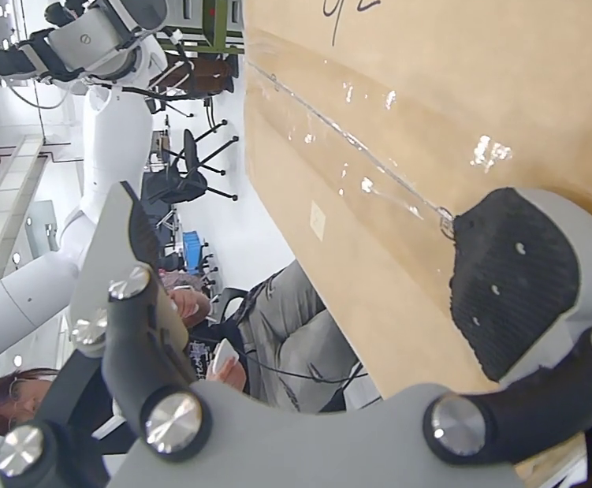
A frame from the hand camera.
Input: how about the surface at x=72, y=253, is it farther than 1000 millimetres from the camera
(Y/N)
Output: N
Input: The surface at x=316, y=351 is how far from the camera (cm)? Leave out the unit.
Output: 97.1
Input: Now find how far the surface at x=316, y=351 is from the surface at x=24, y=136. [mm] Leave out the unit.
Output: 6606
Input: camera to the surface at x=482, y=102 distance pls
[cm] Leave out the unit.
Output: 10.2
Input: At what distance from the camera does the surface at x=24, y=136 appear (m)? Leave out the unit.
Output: 5.733
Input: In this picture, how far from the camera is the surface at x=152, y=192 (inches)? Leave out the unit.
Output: 135.3
